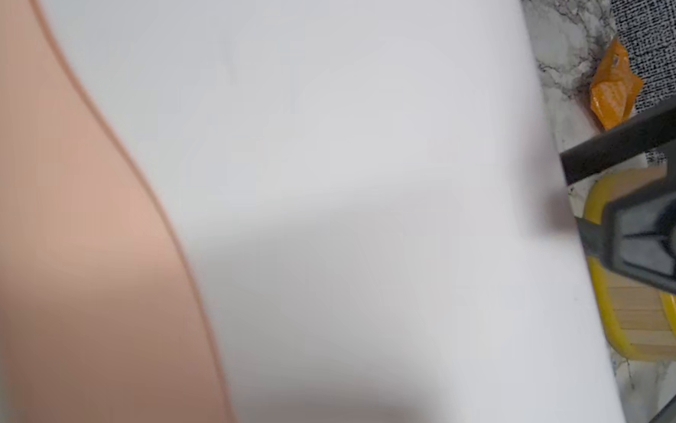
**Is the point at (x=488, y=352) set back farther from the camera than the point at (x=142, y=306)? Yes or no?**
Yes

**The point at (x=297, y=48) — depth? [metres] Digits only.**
0.092

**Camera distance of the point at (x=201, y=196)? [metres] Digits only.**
0.077

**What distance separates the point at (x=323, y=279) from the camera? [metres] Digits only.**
0.091

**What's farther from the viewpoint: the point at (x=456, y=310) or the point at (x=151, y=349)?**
point at (x=456, y=310)

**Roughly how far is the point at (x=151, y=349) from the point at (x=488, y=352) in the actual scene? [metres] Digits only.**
0.077

